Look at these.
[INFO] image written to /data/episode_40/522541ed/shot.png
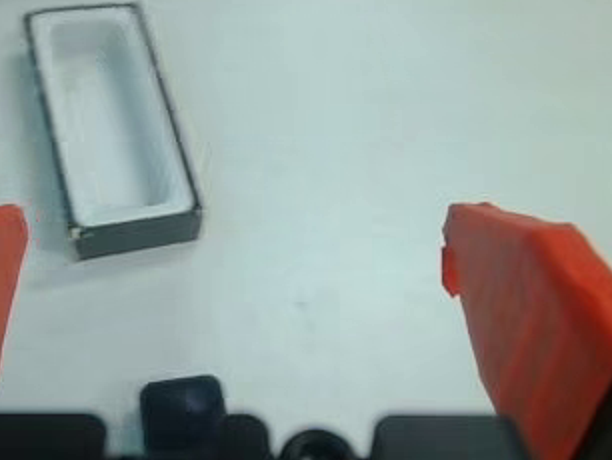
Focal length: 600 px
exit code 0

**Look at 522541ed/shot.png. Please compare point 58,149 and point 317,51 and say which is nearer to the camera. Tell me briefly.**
Going with point 58,149.

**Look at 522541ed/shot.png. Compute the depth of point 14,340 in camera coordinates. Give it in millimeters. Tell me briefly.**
That's 193 millimetres.

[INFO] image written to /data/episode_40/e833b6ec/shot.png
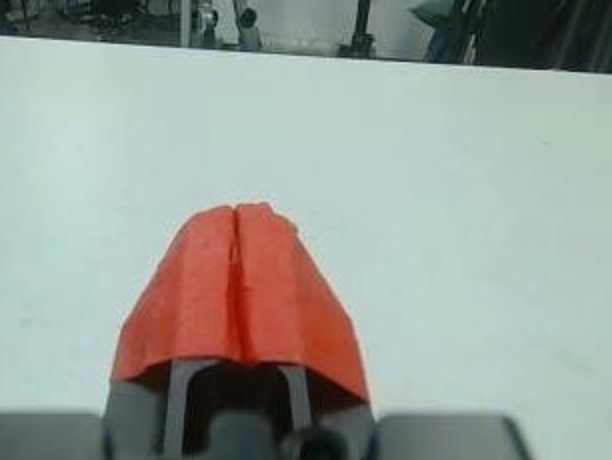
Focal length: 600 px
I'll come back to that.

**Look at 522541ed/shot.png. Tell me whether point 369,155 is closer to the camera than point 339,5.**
Yes.

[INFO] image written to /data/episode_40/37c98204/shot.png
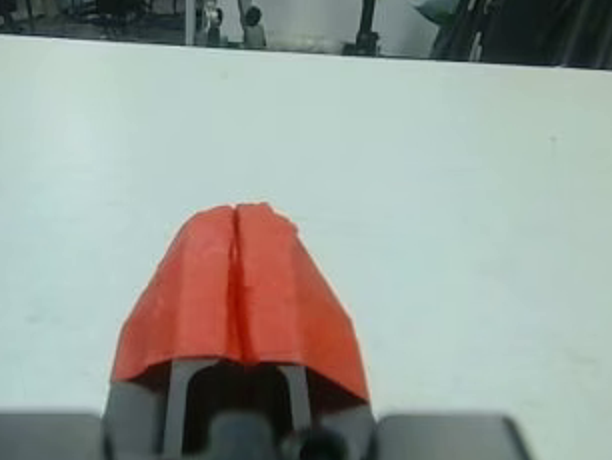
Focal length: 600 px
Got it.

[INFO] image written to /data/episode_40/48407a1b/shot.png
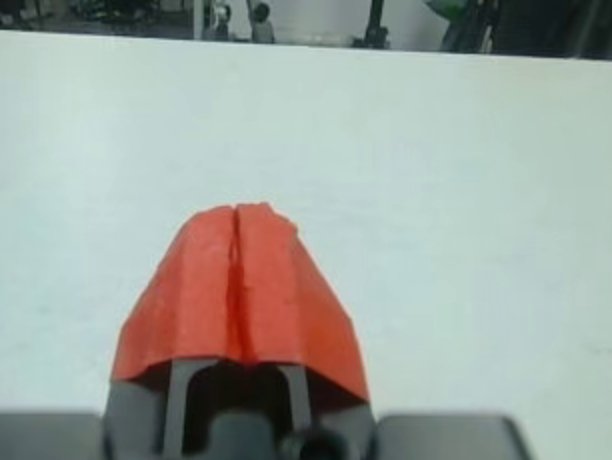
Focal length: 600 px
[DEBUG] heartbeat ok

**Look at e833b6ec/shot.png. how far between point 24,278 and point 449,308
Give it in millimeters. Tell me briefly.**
178 millimetres

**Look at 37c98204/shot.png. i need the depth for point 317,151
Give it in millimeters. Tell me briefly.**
About 402 millimetres.

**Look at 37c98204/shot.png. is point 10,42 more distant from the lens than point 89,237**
Yes.

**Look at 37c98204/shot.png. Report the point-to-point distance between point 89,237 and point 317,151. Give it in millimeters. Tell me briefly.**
Around 175 millimetres.

